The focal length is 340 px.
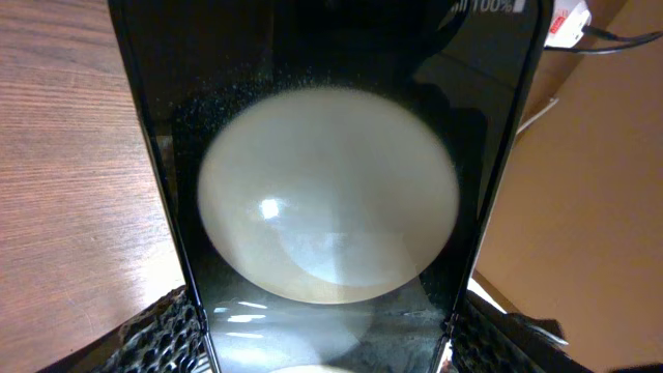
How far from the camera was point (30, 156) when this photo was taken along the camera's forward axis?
0.165 m

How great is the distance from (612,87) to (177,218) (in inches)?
33.39

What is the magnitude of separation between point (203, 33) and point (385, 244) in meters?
0.058

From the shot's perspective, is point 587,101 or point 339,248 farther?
point 587,101

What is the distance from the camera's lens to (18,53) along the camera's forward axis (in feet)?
0.456

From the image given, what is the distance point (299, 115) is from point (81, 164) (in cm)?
17.5

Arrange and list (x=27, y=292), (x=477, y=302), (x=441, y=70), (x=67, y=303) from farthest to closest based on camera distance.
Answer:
(x=67, y=303)
(x=27, y=292)
(x=477, y=302)
(x=441, y=70)

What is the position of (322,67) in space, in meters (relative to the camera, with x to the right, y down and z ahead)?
(-0.002, -0.023, 0.063)

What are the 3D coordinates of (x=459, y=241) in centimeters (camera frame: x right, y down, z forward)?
(3.1, 1.3, 8.1)

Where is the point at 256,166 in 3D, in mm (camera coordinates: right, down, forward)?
(-16, -4, 71)

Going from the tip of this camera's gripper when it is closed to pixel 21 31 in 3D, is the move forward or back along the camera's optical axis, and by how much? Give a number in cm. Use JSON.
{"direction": "forward", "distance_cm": 4.1}

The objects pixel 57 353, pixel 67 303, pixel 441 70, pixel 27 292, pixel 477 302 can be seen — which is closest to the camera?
pixel 441 70

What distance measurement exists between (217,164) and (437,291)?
64mm

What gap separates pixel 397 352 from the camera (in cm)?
10.4

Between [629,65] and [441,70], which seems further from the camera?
[629,65]

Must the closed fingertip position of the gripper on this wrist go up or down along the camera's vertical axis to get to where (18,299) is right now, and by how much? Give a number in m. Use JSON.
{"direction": "down", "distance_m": 0.037}

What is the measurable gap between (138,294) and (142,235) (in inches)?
2.76

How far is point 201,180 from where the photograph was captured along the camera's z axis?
7.2 cm

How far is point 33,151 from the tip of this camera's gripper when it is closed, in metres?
0.171

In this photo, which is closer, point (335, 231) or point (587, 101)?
point (335, 231)

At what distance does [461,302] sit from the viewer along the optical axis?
0.091 meters

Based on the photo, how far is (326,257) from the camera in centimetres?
8.2

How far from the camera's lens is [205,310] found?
3.52 inches

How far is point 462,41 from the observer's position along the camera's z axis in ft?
0.199

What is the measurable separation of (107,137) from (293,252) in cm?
15.9

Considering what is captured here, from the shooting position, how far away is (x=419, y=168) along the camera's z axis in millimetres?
72

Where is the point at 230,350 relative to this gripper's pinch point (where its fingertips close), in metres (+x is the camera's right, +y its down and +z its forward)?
(-0.029, 0.014, 0.003)
